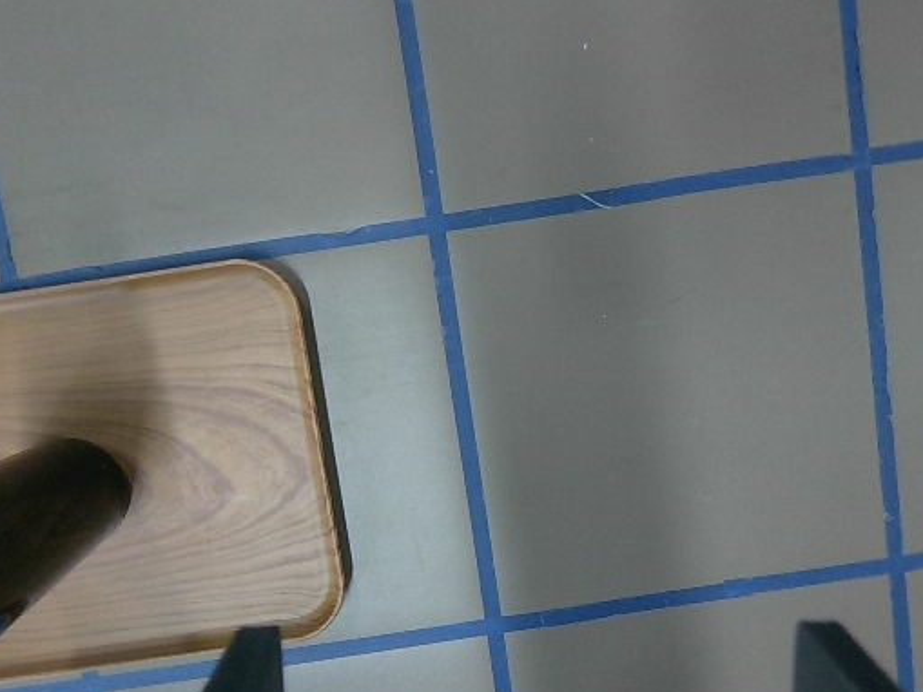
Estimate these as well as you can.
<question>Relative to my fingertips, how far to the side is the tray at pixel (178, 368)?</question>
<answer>0.180 metres left.</answer>
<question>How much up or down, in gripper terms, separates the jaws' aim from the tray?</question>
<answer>0.007 metres up.</answer>
